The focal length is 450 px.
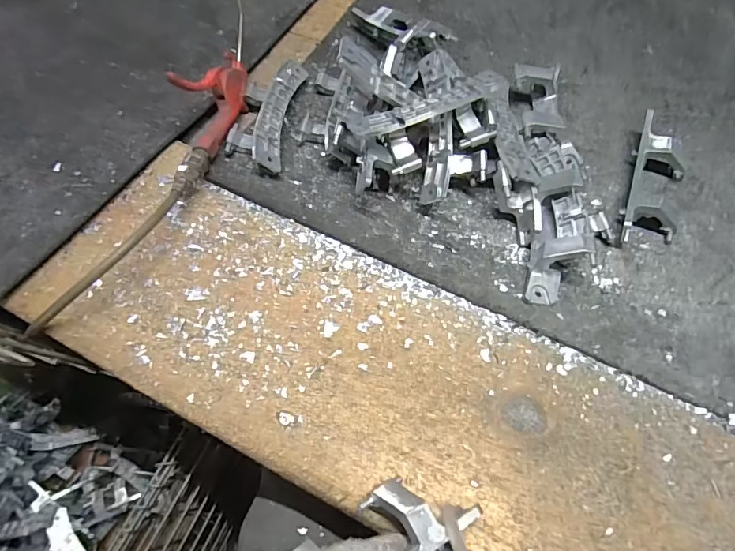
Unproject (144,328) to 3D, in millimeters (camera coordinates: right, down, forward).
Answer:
(-194, 46, 395)

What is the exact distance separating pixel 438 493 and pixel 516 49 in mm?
518

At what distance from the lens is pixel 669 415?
35.7 cm

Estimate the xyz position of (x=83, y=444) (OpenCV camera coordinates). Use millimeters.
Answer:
(-547, 325, 879)

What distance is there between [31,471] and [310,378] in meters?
0.744

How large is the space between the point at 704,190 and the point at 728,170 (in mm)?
41

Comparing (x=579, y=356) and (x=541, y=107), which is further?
(x=541, y=107)

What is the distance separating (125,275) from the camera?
0.418m

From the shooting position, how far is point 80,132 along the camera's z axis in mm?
490

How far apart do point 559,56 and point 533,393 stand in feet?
1.389

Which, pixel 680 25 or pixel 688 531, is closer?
pixel 688 531

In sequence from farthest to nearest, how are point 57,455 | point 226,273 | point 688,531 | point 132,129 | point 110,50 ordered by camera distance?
point 57,455 → point 110,50 → point 132,129 → point 226,273 → point 688,531

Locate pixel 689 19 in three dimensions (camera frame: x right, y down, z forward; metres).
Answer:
(0.422, -0.335, 0.581)

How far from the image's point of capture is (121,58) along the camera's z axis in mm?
555

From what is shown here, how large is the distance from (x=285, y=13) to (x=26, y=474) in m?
0.871

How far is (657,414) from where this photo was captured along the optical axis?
358 mm

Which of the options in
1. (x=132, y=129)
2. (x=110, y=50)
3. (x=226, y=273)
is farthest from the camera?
(x=110, y=50)

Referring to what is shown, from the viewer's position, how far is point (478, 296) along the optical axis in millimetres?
403

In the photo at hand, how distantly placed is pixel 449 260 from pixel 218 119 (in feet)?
0.942

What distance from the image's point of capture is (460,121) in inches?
17.20

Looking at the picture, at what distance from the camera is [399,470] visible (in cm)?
34.4

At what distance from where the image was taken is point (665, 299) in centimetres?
41.2
